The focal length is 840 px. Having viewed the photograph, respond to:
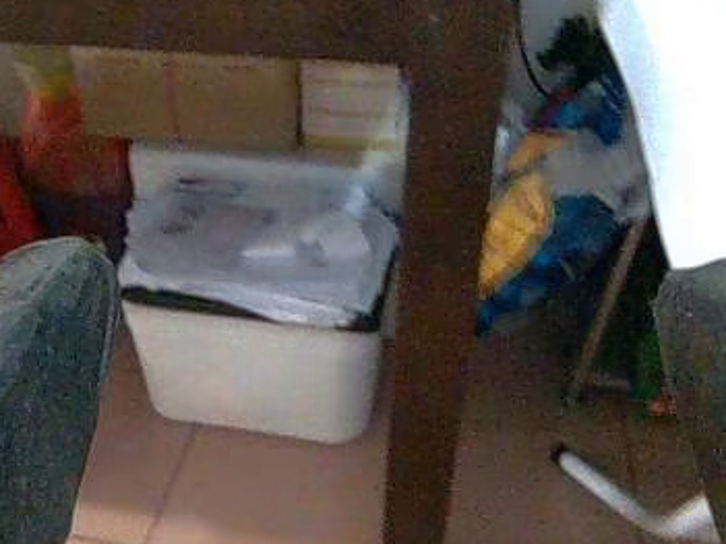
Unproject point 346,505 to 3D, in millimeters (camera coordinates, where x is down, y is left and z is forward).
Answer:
(280, 21, 1026)

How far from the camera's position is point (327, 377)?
999 mm

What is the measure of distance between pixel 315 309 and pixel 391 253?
15.1 cm

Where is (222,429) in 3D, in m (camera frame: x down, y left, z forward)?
(0.208, 0.188, 1.116)

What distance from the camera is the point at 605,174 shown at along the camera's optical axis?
868 mm

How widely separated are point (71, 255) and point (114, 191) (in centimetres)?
118.8

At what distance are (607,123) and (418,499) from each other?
1.454 feet

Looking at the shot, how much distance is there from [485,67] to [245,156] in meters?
0.618

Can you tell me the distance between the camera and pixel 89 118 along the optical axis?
1.130 meters

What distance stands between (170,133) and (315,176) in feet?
0.700

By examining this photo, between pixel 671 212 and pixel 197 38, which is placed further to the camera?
pixel 197 38

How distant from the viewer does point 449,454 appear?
77.6 cm

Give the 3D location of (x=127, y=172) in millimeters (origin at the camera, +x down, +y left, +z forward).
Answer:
(-148, 349, 1216)

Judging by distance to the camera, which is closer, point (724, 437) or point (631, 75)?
point (724, 437)

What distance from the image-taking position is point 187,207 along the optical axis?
41.56 inches

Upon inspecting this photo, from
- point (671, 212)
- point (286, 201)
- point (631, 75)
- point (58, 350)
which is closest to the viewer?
point (58, 350)

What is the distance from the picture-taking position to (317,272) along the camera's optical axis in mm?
963

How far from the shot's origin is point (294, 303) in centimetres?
93.2

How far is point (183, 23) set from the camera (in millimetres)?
562

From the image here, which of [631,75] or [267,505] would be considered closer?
[631,75]

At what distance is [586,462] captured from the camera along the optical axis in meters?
1.084

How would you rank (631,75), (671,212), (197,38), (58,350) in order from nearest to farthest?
(58,350) < (671,212) < (631,75) < (197,38)

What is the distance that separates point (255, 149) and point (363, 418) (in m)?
0.382
